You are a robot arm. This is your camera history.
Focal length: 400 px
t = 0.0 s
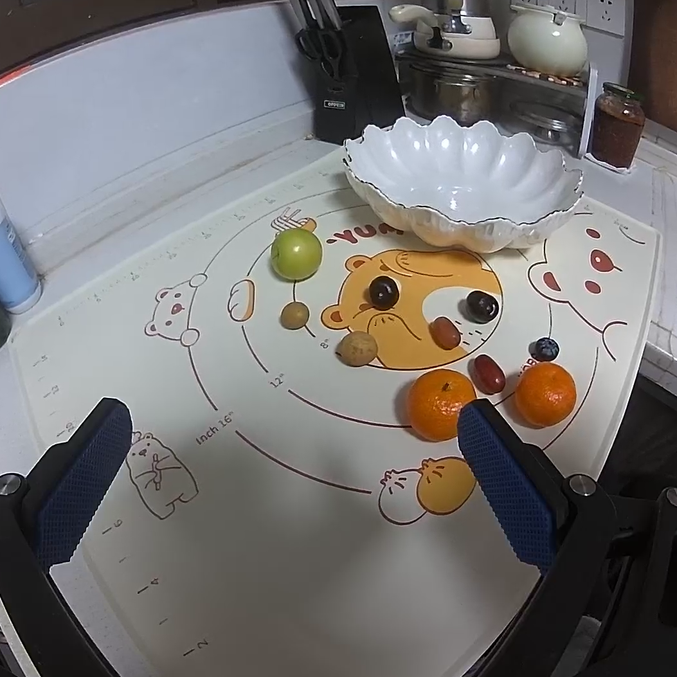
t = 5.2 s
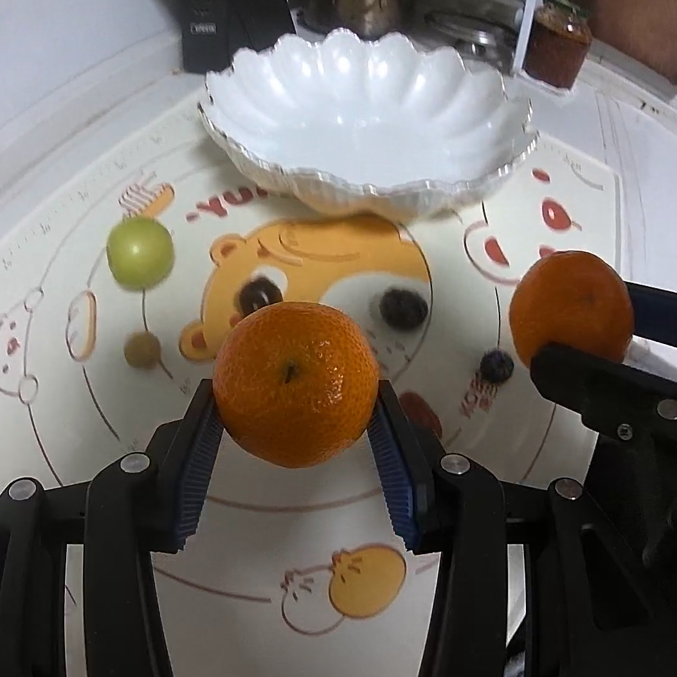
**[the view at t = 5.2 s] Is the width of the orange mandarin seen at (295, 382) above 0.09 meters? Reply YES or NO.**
NO

